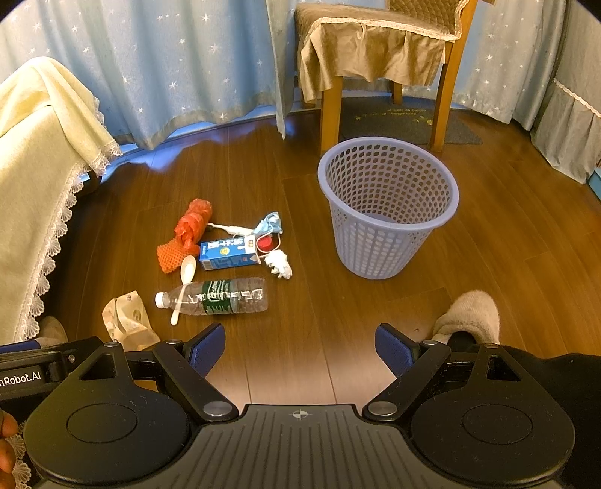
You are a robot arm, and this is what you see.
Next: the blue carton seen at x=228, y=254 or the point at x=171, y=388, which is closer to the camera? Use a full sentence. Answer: Of the blue carton seen at x=228, y=254 and the point at x=171, y=388, the shallower in depth is the point at x=171, y=388.
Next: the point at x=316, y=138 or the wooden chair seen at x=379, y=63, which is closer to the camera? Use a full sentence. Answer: Of the point at x=316, y=138 and the wooden chair seen at x=379, y=63, the shallower in depth is the wooden chair seen at x=379, y=63.
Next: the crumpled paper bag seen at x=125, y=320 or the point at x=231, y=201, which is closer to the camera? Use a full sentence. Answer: Of the crumpled paper bag seen at x=125, y=320 and the point at x=231, y=201, the shallower in depth is the crumpled paper bag seen at x=125, y=320.
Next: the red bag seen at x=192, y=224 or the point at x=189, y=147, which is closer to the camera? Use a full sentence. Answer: Of the red bag seen at x=192, y=224 and the point at x=189, y=147, the shallower in depth is the red bag seen at x=192, y=224.
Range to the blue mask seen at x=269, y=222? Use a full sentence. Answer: The distance between the lens and the blue mask seen at x=269, y=222 is 61.3 cm.
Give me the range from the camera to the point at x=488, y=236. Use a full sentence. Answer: Relative to the camera, the point at x=488, y=236 sits at a depth of 63.1 cm.
